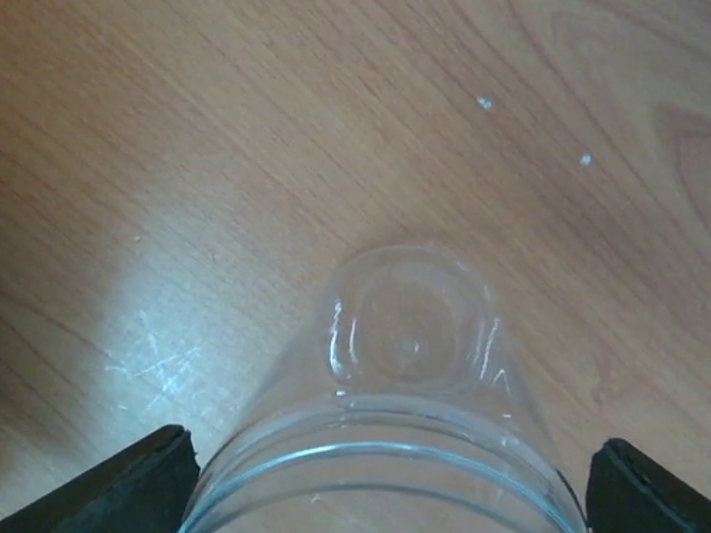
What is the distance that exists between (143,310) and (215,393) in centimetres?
3.8

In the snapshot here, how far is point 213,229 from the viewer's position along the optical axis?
18.2 cm

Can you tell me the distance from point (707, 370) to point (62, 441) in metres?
0.23

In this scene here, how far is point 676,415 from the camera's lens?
179 mm

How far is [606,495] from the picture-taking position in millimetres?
79

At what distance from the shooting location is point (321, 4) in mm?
162

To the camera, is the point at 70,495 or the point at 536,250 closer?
the point at 70,495

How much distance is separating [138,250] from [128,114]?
44mm

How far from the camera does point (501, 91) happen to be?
16.1cm

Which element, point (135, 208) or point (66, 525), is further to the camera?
point (135, 208)

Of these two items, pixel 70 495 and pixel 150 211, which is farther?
pixel 150 211

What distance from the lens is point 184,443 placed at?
85 mm

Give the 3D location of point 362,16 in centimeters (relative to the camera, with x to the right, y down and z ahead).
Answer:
(0.2, -7.3, 16.1)

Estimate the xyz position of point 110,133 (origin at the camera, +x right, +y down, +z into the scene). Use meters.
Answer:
(-0.077, -0.042, 0.179)

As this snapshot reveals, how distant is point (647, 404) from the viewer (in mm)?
179

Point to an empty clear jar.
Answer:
(405,397)

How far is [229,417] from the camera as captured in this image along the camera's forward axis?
19.8cm

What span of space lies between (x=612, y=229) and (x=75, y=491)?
15.6 centimetres
